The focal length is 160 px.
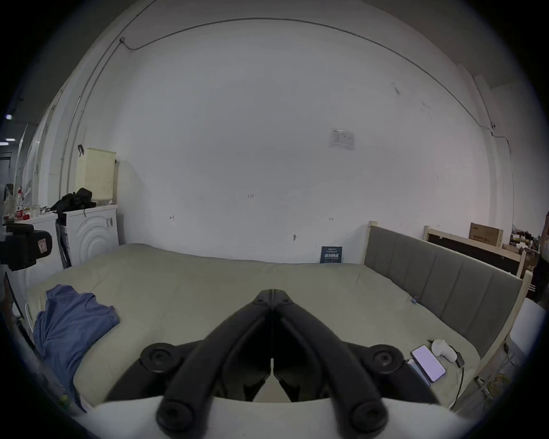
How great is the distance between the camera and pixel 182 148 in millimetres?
1077

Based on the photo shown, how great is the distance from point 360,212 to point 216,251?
46.38 inches

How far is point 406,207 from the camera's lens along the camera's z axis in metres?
1.208

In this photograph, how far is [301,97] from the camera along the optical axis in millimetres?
1065

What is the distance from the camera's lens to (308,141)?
44.06 inches

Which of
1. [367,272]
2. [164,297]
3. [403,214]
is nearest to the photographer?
[164,297]

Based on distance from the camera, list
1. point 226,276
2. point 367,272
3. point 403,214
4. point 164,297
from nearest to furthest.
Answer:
1. point 164,297
2. point 226,276
3. point 367,272
4. point 403,214

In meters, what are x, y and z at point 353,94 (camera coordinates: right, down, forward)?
(0.714, -1.136, 1.067)

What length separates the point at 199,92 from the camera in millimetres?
1005

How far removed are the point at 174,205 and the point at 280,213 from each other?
0.843 m

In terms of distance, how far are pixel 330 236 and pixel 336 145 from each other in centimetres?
71.6

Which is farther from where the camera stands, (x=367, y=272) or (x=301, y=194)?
(x=301, y=194)

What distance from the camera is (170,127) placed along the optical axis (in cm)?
104.2

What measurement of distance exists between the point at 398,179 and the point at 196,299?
68.14 inches

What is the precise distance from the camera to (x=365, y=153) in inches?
45.06

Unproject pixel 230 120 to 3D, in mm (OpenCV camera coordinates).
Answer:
(-338, -758, 1068)

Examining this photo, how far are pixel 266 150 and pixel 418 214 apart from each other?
5.152ft

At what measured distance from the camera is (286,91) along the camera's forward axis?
1052mm

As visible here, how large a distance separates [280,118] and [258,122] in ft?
0.582

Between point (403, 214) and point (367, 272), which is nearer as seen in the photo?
point (367, 272)

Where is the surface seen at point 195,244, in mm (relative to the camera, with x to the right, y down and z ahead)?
(-623, 196, 1171)

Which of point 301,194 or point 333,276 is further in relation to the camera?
point 301,194

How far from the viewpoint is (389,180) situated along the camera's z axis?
117.6 centimetres
